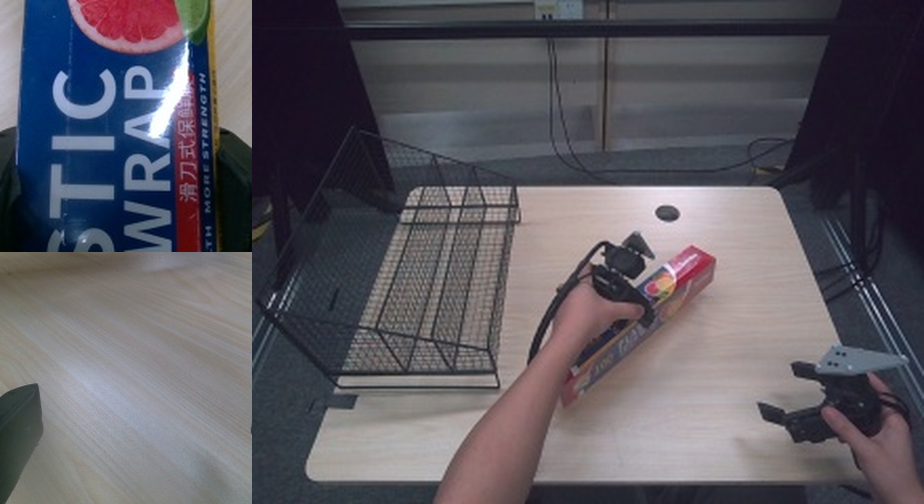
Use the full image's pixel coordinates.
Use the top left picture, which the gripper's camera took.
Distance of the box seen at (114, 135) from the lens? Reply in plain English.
Seen from the camera, the box seen at (114, 135) lies at a depth of 0.083 m.

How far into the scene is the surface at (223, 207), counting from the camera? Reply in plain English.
From the lens, the surface at (223, 207) is about 0.085 m away.

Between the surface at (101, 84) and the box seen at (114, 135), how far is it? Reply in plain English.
A straight line from the box seen at (114, 135) to the surface at (101, 84) would be 0.013 m long.

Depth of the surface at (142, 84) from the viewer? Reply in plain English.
From where the picture was taken, the surface at (142, 84) is about 0.086 m away.

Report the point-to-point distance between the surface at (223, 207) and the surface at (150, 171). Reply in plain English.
The surface at (223, 207) and the surface at (150, 171) sit about 0.020 m from each other.

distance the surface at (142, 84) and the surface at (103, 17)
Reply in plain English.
The actual distance between the surface at (142, 84) and the surface at (103, 17) is close to 0.020 m.

